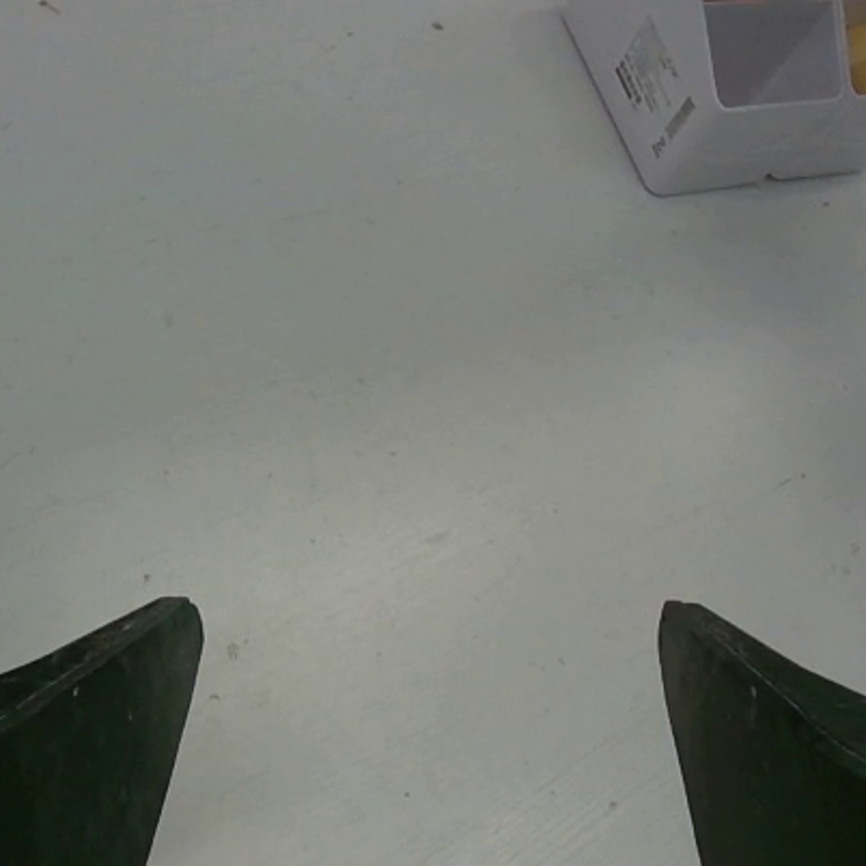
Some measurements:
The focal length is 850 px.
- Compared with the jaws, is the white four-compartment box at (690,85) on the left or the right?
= right
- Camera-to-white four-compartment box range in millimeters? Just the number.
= 440
